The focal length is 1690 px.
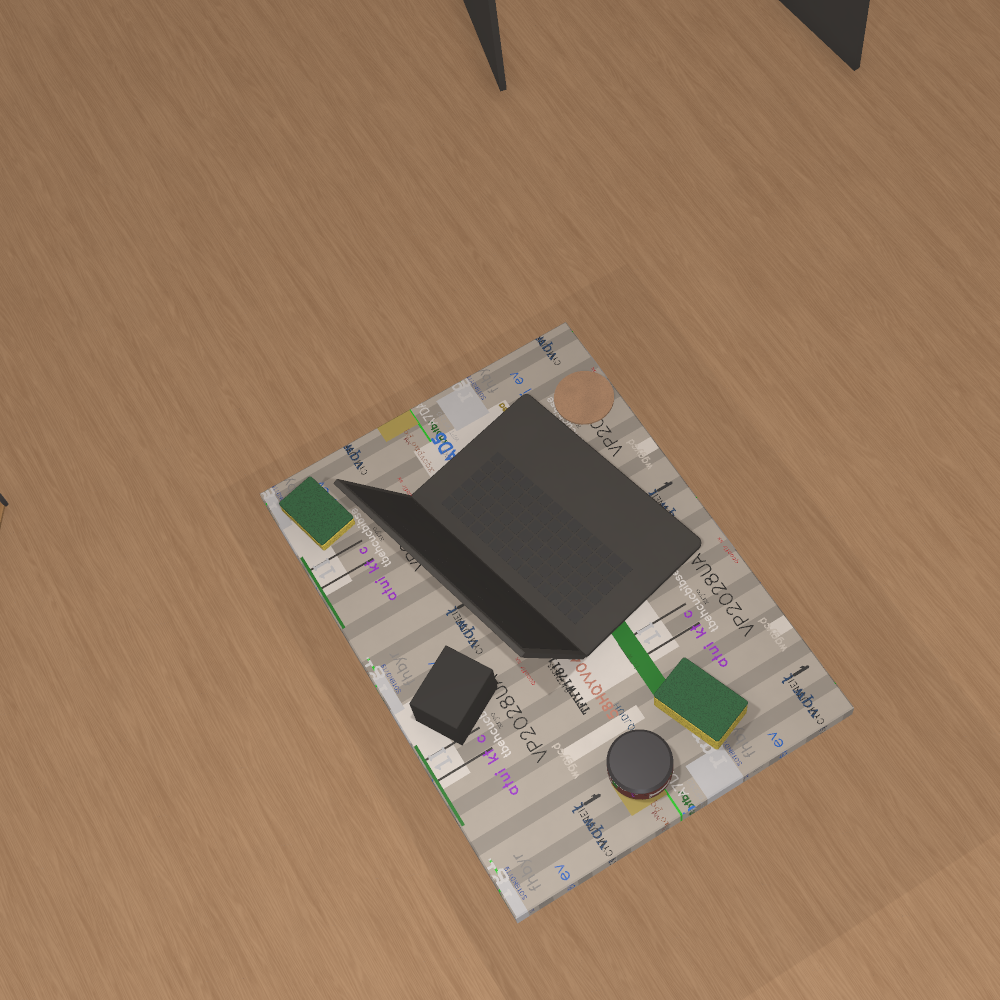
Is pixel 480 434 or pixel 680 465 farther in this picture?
pixel 680 465

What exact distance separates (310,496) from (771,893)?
3.277 feet

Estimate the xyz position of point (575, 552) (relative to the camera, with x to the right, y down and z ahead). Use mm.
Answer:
(103, 72, 2311)

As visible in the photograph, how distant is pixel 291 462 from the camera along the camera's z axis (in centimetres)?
312.4

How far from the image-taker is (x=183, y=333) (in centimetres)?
327.1

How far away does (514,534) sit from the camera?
2.331 m

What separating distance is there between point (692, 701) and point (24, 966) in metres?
1.277

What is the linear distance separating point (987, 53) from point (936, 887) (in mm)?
1696

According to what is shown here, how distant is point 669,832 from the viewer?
2758 mm

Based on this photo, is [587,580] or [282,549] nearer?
[587,580]

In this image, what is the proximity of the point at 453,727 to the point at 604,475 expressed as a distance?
43.4 cm

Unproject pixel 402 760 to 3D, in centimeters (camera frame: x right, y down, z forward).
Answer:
(-16.4, 43.9, 285.2)

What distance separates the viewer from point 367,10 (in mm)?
3592

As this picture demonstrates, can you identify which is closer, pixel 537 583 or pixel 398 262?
pixel 537 583

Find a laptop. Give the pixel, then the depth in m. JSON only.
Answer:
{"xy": [535, 534], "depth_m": 2.328}

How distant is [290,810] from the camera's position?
283.1 centimetres

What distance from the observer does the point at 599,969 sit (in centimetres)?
267.2

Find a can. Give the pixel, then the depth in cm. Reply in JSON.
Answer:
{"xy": [639, 764], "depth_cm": 214.8}

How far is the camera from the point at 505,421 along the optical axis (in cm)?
241.1
